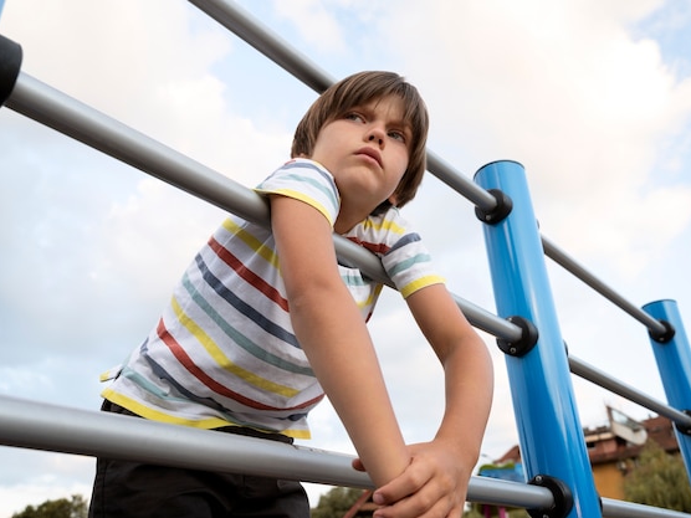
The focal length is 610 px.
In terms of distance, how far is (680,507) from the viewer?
460 inches

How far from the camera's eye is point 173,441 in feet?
1.50

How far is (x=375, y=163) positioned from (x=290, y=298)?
248mm

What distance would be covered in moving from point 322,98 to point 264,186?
0.29m

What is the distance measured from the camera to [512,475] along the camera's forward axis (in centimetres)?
552

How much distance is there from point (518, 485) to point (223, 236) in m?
0.48

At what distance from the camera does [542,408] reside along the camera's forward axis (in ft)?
3.02

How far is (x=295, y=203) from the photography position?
577mm

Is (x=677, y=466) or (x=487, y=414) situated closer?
(x=487, y=414)

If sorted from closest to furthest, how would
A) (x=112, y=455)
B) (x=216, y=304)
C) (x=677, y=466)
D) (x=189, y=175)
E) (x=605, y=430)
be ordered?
(x=112, y=455), (x=189, y=175), (x=216, y=304), (x=677, y=466), (x=605, y=430)

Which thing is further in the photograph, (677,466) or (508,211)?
(677,466)

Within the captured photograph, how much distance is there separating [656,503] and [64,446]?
46.7 feet

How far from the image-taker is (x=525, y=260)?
1.05m

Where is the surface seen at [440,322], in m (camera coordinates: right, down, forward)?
(0.11, 0.07, 0.70)

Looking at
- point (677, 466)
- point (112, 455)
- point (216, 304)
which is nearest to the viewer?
point (112, 455)

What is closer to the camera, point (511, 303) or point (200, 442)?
point (200, 442)

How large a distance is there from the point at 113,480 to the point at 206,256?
0.86 ft

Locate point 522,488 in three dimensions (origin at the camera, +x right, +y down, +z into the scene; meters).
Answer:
(0.22, 0.29, 0.77)

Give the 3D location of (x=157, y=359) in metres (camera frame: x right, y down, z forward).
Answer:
(-0.21, 0.11, 0.68)

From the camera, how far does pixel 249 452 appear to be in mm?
491

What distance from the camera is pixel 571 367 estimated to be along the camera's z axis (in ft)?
3.71

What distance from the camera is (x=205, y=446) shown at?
0.47 metres

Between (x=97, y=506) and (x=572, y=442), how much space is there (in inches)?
25.4
